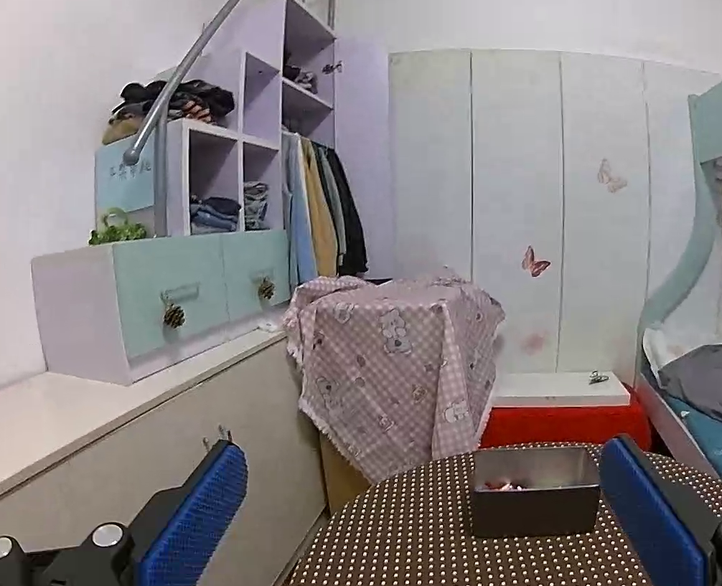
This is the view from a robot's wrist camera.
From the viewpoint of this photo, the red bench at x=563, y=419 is 1.5 m away.
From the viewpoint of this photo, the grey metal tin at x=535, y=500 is 0.4 m away.
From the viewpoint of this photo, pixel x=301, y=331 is 1.3 m away.
